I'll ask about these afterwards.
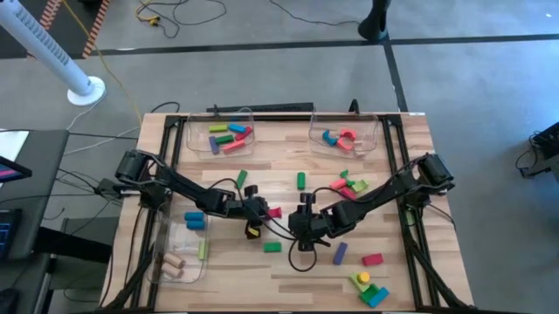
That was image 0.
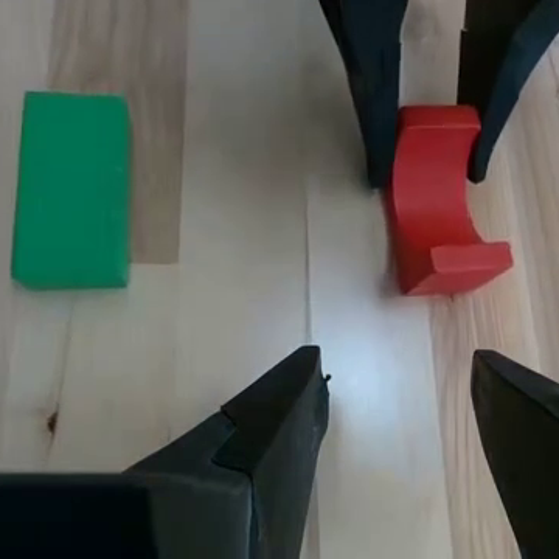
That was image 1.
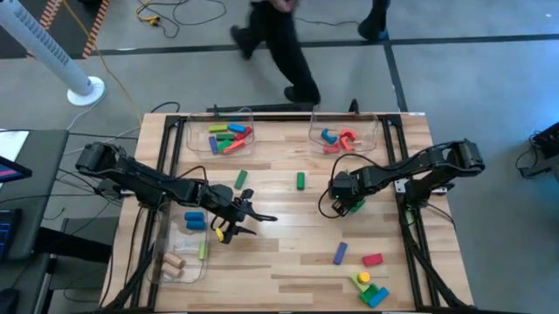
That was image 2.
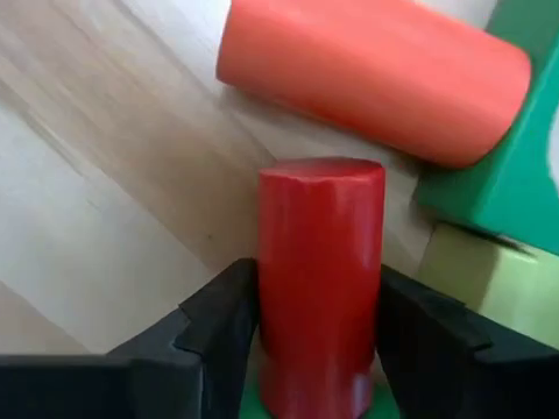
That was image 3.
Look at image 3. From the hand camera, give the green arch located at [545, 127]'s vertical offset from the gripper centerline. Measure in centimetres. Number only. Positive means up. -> +4
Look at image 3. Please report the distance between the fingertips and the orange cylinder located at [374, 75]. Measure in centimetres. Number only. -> 6
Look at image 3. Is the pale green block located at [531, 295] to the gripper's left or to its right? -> right
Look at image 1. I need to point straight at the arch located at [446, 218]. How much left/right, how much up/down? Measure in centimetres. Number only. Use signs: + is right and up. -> +2, +1
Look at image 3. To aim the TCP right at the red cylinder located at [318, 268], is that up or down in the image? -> up
